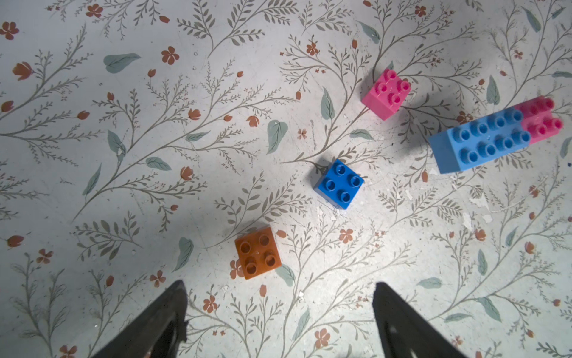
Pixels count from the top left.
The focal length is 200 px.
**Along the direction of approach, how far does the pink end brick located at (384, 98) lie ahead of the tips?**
14.1 cm

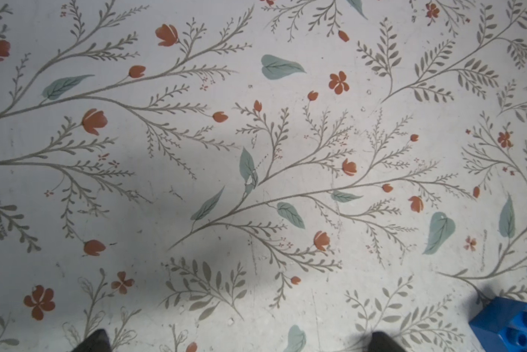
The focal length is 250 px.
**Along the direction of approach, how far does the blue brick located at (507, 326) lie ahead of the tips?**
4.6 cm

